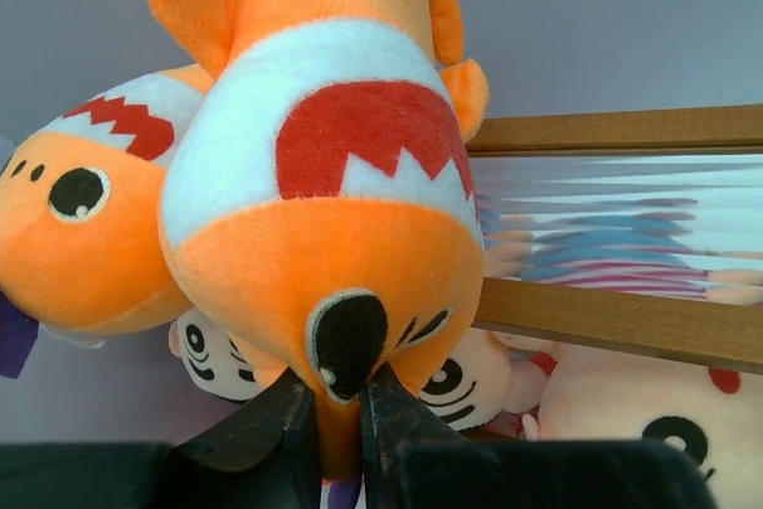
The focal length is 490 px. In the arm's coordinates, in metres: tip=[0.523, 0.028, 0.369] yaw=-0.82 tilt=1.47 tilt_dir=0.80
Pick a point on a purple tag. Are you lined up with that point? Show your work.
Purple tag: pixel (5, 329)
Where the gripper would land if lowered vertically: (344, 351)
Offset right in the picture ≈ -0.134 m
Offset up in the picture ≈ 0.025 m
Picture right, in the arm's axes = (cos(yaw), sin(yaw)) = (cos(-0.82), sin(-0.82)) = (0.682, -0.731)
Picture up, in the arm's axes = (-sin(yaw), cos(yaw)) = (0.731, 0.682)
Move = offset right * picture right + offset up * picture up = -0.134 * (0.682, -0.731) + 0.025 * (0.731, 0.682) = (-0.073, 0.115) m
New position = tip + move = (0.523, 0.028) + (-0.073, 0.115) = (0.450, 0.143) m
Distance to move = sqrt((-0.073)^2 + 0.115^2) = 0.136 m
Lined up (within 0.02 m)? 0.136 >= 0.02, so no
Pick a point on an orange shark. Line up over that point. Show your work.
Orange shark: pixel (319, 227)
Where the gripper would land if lowered vertically: (344, 351)
Offset right in the picture ≈ 0.023 m, after correcting for the viewing angle (in raw pixels, the point is left of the landing spot)
Offset up in the picture ≈ -0.002 m
Picture right, in the arm's axes = (cos(yaw), sin(yaw)) = (cos(-0.82), sin(-0.82)) = (0.682, -0.731)
Picture up, in the arm's axes = (-sin(yaw), cos(yaw)) = (0.731, 0.682)
Move = offset right * picture right + offset up * picture up = 0.023 * (0.682, -0.731) + (-0.002) * (0.731, 0.682) = (0.014, -0.018) m
New position = tip + move = (0.523, 0.028) + (0.014, -0.018) = (0.537, 0.010) m
Distance to move = sqrt(0.014^2 + (-0.018)^2) = 0.023 m
Lined up before moving (within 0.02 m)? 0.023 >= 0.02, so no
